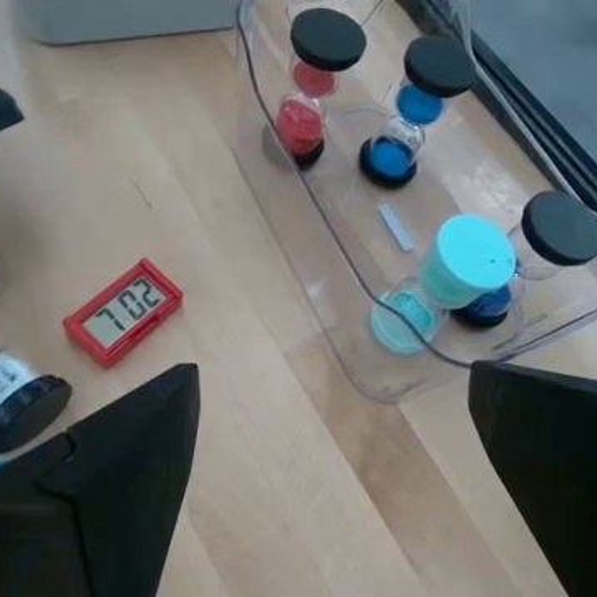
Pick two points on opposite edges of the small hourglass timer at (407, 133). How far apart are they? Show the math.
Physical span ≈ 11.0 cm
Edge pixels: (383, 186), (452, 39)
Span in pixels = sqrt((452 - 383)^2 + (186 - 39)^2) = 162 px
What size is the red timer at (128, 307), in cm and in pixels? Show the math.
Physical span ≈ 6.2 cm
Edge pixels: (83, 347), (165, 277)
Span in pixels = sqrt((165 - 83)^2 + (347 - 277)^2) = 108 px
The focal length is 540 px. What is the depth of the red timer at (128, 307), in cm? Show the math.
Distance = focal length * physical span / span in pixels = 540 * 6.2 / 108 = 31.0 cm
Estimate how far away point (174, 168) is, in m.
0.381
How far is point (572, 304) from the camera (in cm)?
40.4
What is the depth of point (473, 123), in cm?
46.8
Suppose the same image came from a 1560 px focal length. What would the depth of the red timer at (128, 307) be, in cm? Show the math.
Distance = focal length * physical span / span in pixels = 1560 * 6.2 / 108 = 89.6 cm
